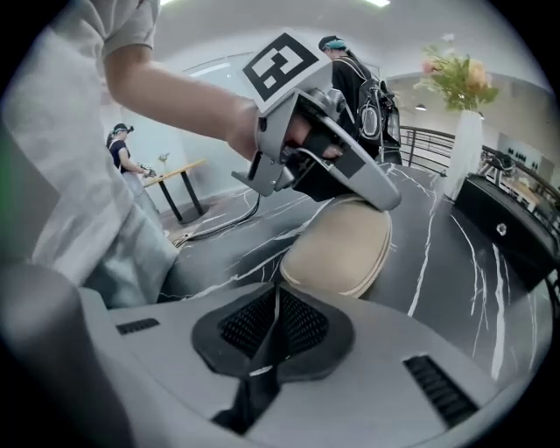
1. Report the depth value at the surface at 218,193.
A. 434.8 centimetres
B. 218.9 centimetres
B. 218.9 centimetres
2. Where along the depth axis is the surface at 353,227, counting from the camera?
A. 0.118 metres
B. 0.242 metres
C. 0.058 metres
A. 0.118 metres
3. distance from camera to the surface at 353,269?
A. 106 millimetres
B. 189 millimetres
A. 106 millimetres
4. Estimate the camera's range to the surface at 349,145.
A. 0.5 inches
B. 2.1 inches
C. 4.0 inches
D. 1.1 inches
C. 4.0 inches
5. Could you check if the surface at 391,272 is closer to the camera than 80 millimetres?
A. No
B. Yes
A. No
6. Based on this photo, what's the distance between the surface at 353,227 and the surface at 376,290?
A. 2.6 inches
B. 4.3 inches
A. 2.6 inches
